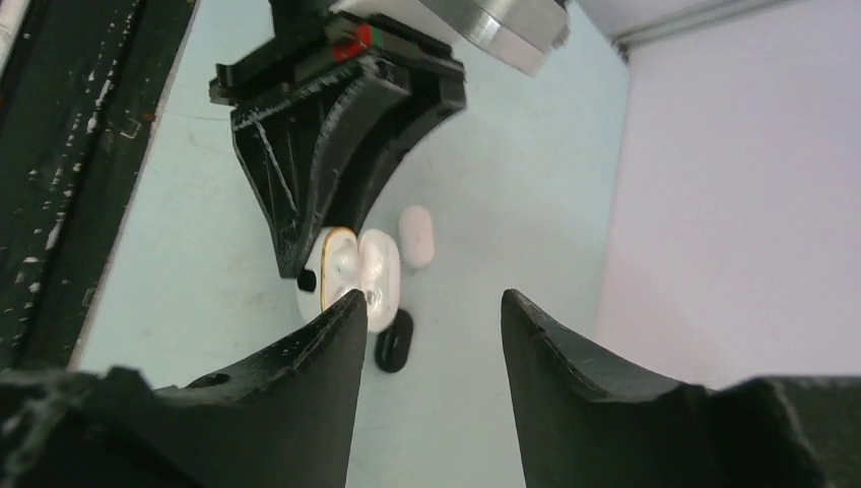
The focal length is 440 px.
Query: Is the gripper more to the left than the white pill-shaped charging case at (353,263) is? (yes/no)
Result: No.
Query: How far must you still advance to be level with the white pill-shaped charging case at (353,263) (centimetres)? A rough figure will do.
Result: About 5 cm.
